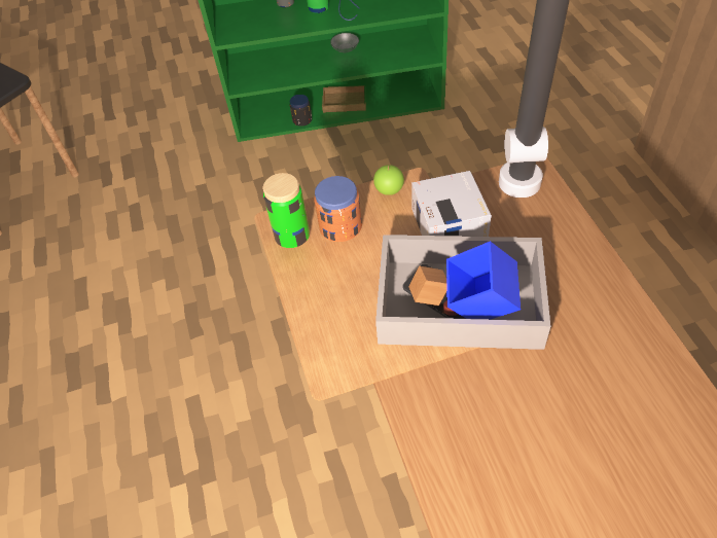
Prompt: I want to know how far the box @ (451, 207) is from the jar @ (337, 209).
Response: About 0.7 feet.

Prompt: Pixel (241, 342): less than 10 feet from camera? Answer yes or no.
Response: Yes.

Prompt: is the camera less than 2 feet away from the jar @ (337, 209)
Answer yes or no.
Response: No.

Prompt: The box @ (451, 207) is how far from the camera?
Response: About 4.3 feet.

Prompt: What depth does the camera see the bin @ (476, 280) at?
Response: About 4.1 feet.

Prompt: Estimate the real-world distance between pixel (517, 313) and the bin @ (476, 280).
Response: About 0.3 feet.

